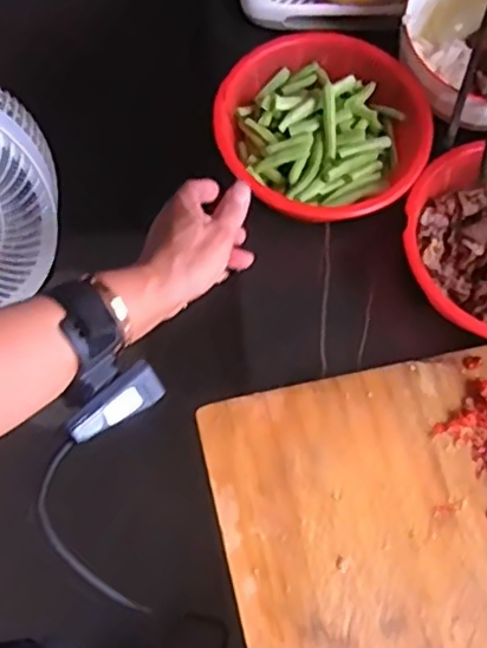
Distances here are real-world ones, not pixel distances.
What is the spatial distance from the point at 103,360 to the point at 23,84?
19.19 inches

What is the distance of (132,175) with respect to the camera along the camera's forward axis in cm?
82.0

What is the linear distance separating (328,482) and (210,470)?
0.088m

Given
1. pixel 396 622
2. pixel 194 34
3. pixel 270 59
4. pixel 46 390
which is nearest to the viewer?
pixel 46 390

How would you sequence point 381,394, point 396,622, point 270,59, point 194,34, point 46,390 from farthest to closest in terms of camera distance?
point 194,34 > point 270,59 > point 381,394 > point 396,622 > point 46,390

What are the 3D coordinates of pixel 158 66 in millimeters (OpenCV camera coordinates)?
(-93, -279, 780)

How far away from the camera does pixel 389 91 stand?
0.622 meters

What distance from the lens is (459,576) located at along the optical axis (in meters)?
0.503

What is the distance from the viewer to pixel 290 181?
58.6cm

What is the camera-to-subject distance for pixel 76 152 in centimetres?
81.8

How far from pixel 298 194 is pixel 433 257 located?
121 mm

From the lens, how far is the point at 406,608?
49.1 cm

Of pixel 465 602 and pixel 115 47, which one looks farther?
pixel 115 47

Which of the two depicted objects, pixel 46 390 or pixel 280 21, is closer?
pixel 46 390

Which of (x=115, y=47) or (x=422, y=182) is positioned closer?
(x=422, y=182)

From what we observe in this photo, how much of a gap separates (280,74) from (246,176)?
0.105 m

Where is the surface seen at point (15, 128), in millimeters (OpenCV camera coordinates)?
(-214, -183, 660)

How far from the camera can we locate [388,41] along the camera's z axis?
2.168 ft

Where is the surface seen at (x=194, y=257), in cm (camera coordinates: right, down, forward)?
(-3.4, -4.4, 47.9)

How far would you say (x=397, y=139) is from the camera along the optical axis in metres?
0.619

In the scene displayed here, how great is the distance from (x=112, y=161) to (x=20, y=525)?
422mm

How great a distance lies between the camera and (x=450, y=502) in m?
0.520

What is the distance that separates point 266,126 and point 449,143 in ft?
0.486
